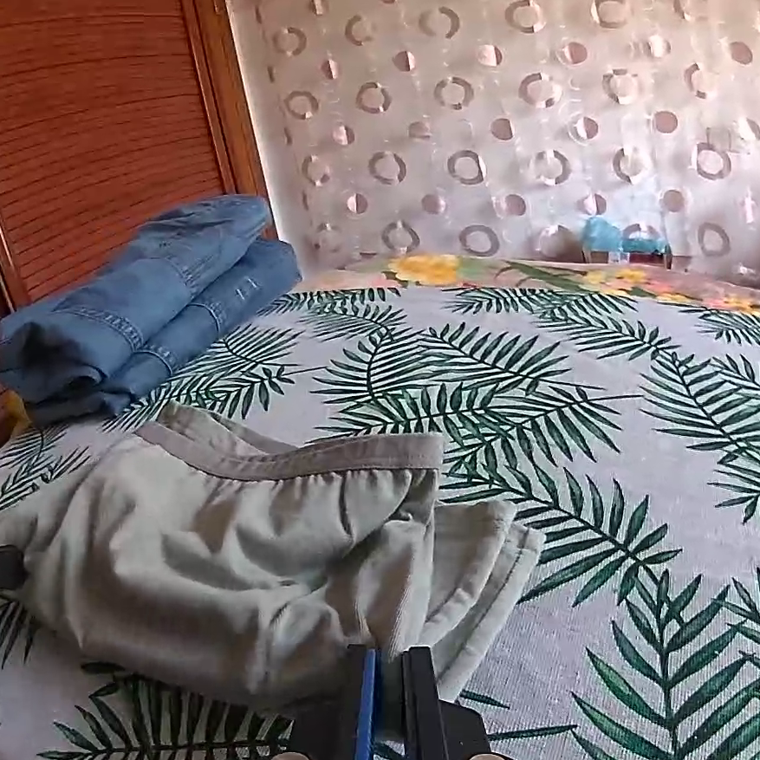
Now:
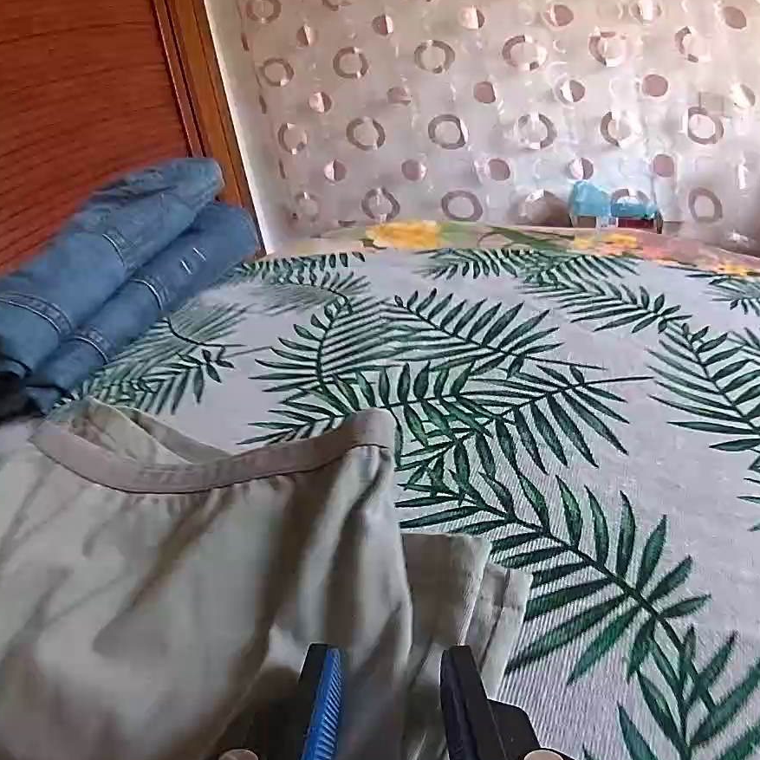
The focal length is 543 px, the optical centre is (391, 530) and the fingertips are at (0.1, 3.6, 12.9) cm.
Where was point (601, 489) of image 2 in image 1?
[598, 477]
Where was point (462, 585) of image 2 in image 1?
[496, 525]
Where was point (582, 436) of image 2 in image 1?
[584, 439]
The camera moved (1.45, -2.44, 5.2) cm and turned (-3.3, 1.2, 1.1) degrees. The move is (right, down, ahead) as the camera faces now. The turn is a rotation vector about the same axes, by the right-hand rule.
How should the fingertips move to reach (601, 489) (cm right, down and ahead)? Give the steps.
In image 1: (598, 477)
Lens distortion: small
With the camera's turn undone = (598, 477) rotated by (3.3, -1.2, -1.1) degrees = (585, 442)
Disparity in y = 442 - 489 = -47 px
Pixels from centre = 442 - 530 = -88 px
Depth = (focal length × move down - pixels from centre × move ahead) / disparity = (543 × (-2.44) - (-88) × 5.2) / (-47) = (-1324.92 - (-457.6)) / (-47) = -867.32 / (-47) = 18.5 cm
Right of the camera ≈ 7.6 cm
Down from the camera ≈ -1.5 cm
From the fingertips = (right, down, depth) - fingertips = (7.6, -1.5, 18.5) - (0.1, 3.6, 12.9) = (7.5, -5.1, 5.6) cm
If I closed now, would that point be between the fingertips? no
